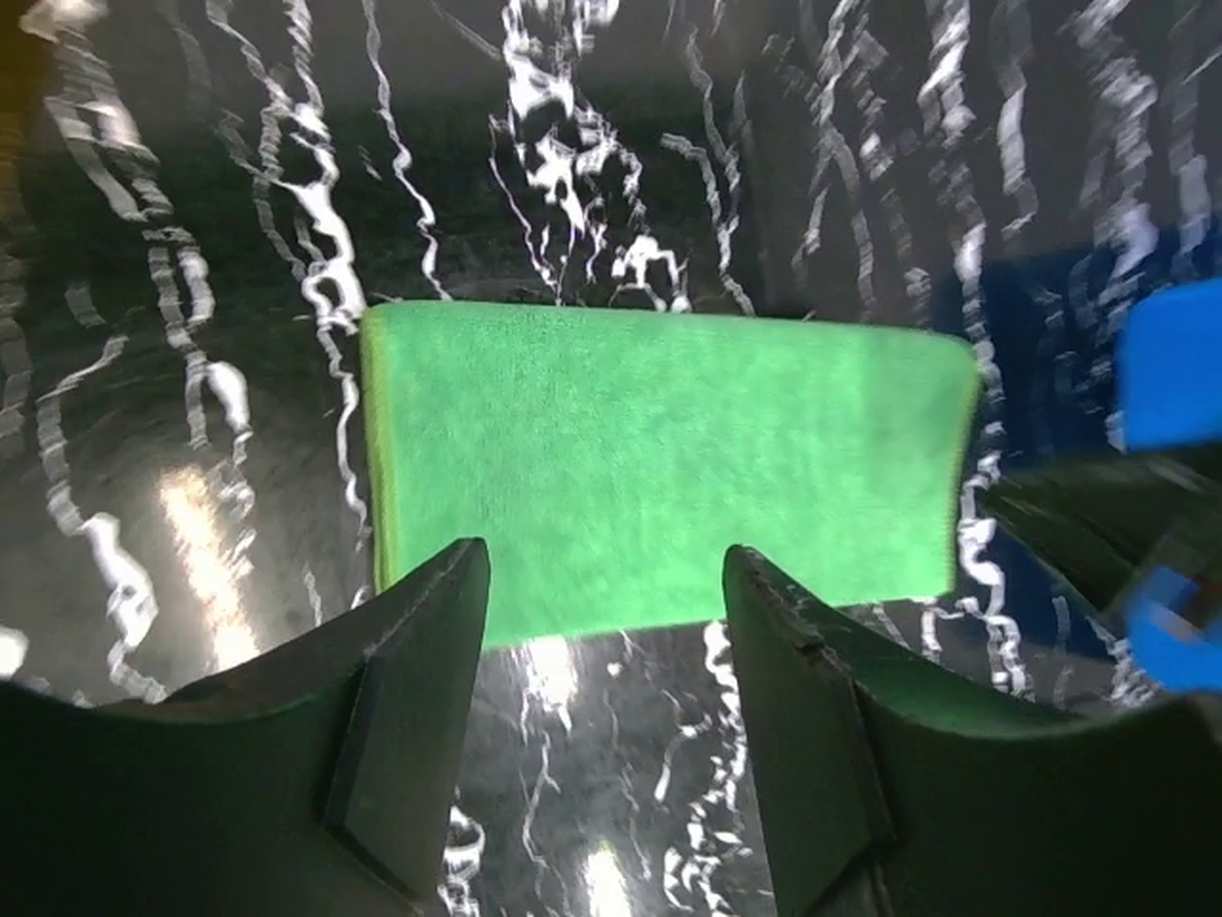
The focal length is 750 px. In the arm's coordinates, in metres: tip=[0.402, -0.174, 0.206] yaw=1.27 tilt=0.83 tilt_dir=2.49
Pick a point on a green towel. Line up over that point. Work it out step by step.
Green towel: at (613, 447)
Spot straight below the gripper: (462, 473)
Gap right in the picture ≈ 0.066 m
Gap up in the picture ≈ 0.009 m
Picture right, in the arm's axes = (cos(yaw), sin(yaw)) = (cos(1.27), sin(1.27)) = (0.296, 0.955)
Picture up, in the arm's axes = (-sin(yaw), cos(yaw)) = (-0.955, 0.296)
Move = gap right · picture right + gap up · picture up = 0.066 · (0.296, 0.955) + 0.009 · (-0.955, 0.296) = (0.011, 0.066) m
Goal = tip + move = (0.402, -0.174) + (0.011, 0.066) = (0.413, -0.108) m
Length of the move = √(0.011² + 0.066²) = 0.067 m
Lined up before the move (within 0.02 m)? 0.067 ≥ 0.02, so no
